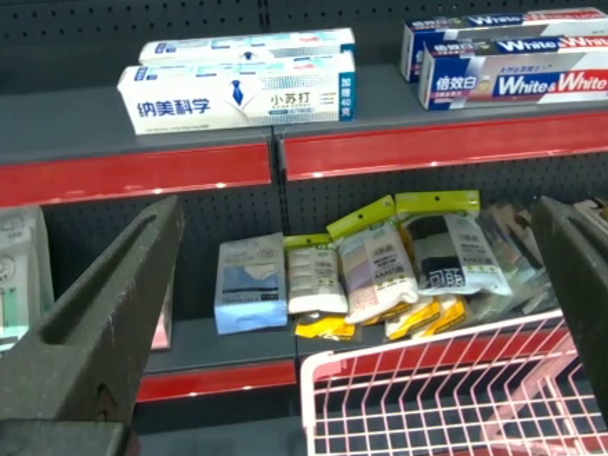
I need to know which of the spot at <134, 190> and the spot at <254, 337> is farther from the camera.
the spot at <254, 337>
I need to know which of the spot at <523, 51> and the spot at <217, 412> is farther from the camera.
the spot at <217, 412>
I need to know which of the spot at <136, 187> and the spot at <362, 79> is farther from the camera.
the spot at <362, 79>
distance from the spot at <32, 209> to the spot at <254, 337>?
approximately 453 millimeters
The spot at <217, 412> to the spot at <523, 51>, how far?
approximately 951 millimeters
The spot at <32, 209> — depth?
approximately 817 millimeters
